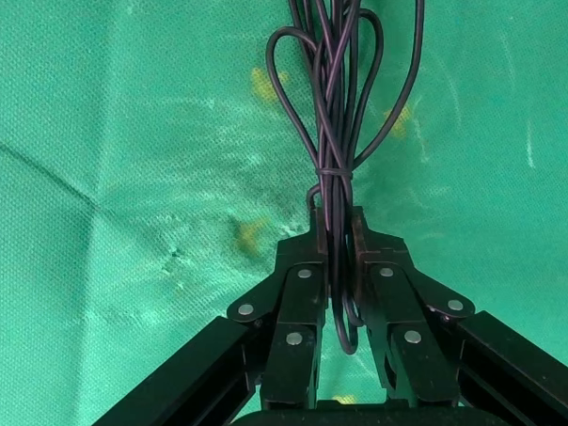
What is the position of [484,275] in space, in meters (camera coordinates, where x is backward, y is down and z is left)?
(-0.185, 0.029, -0.094)

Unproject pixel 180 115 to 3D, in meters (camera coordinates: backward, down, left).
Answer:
(-0.150, -0.035, 0.037)

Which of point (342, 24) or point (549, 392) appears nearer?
point (549, 392)

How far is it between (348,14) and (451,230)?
101mm

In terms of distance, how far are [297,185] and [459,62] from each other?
0.270 ft

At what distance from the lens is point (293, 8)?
0.143 metres

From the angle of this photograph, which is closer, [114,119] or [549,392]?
[549,392]

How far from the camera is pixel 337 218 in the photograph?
13.9 centimetres

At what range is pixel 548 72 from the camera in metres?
0.168

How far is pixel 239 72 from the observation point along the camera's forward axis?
15.0 centimetres

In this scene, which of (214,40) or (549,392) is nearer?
(549,392)

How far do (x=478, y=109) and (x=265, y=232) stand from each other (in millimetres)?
102

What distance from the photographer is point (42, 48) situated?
0.140 m

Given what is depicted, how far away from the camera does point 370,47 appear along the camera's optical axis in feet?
0.512

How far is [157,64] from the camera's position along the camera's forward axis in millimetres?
146

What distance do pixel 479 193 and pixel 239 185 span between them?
0.104 meters

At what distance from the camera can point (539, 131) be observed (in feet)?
0.569
